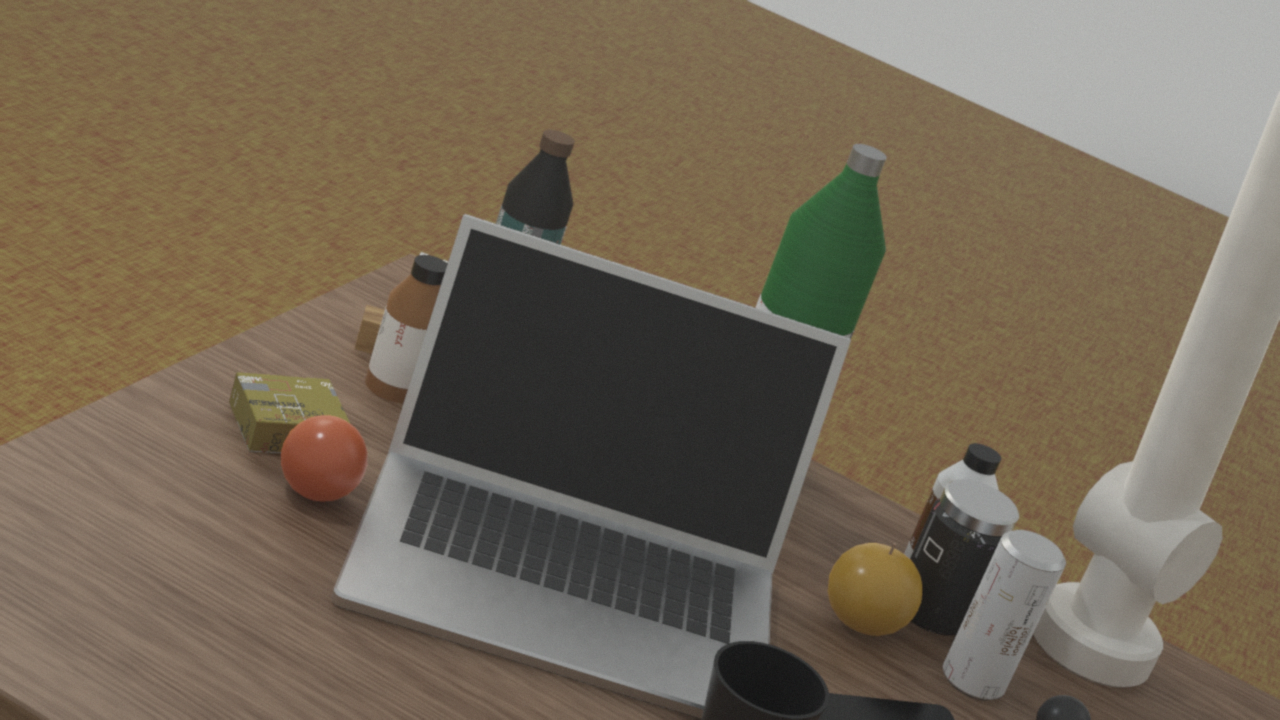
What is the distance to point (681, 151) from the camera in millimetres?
5106

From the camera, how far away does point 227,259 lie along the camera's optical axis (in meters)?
3.850

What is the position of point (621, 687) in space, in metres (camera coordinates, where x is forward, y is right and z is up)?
(1.506, -0.013, -0.237)

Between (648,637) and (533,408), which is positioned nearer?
(648,637)

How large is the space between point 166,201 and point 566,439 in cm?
247.2

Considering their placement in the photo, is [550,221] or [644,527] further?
[550,221]

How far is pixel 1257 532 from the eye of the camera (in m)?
4.198

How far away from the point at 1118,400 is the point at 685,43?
74.05 inches

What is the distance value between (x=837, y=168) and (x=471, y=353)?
3.761 meters

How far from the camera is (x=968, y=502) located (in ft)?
5.540

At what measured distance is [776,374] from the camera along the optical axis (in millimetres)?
1689

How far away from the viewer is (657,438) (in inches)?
66.60

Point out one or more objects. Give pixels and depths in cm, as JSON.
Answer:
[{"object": "can", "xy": [1003, 614], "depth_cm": 161.6}, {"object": "jar", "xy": [958, 551], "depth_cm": 168.4}]

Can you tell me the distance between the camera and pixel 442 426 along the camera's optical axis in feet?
5.528

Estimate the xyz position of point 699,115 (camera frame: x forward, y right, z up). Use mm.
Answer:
(5383, 154, 632)

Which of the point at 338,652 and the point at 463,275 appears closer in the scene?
the point at 338,652

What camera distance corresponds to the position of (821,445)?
3.935 meters

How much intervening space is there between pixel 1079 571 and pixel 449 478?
2356 mm
